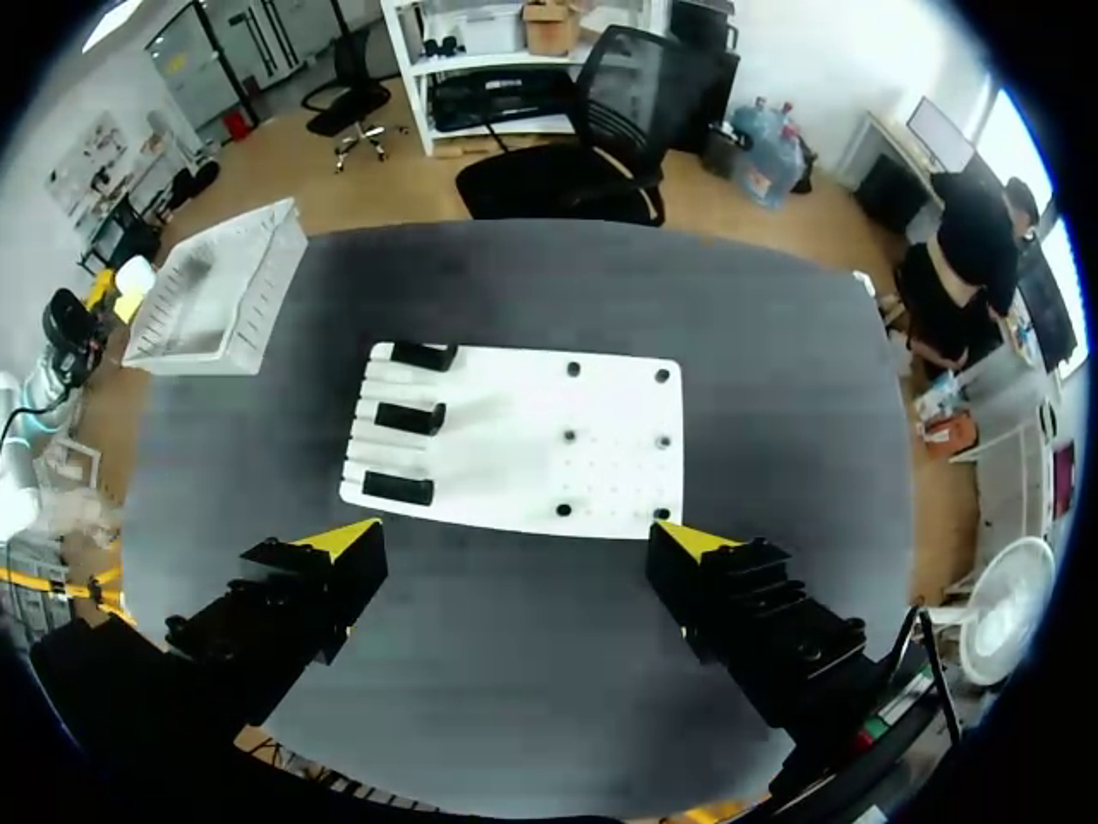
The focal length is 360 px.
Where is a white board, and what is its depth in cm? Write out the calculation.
Pixel: (536, 438)
Opposite edges: (509, 528), (520, 350)
Apparent span = sqrt((520 - 509)^2 + (528 - 350)^2) = 178 px
Actual span ≈ 15.6 cm
Depth = focal length * actual span / apparent span = 360 * 15.6 / 178 = 31.6 cm
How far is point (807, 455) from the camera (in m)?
0.282
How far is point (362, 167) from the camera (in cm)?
167.6
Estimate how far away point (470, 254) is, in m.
0.386
